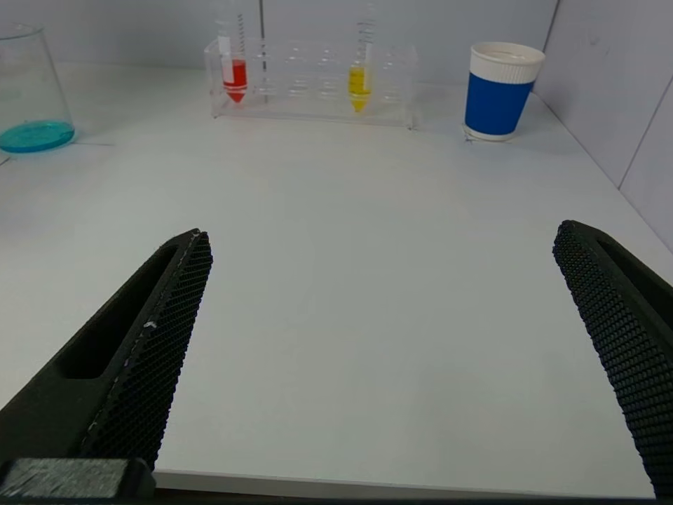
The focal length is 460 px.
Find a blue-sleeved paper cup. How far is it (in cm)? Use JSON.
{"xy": [504, 64], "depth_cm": 45.6}
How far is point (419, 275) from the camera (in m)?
0.324
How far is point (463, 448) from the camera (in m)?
0.222
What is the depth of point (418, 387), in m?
0.249
